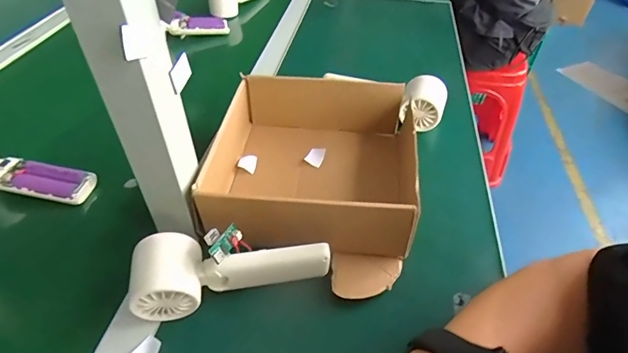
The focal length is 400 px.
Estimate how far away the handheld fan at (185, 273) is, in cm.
34.2
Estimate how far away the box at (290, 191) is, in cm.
42.8
